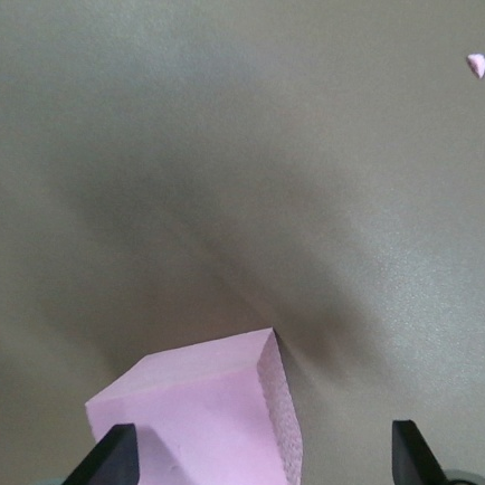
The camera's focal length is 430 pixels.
Is the gripper more to the left than the pink crumb at pixel (476, 65) is?
=> yes
How much more must the gripper move forward for its fingers to be level with the pink crumb at pixel (476, 65)?
=> about 4.2 centimeters
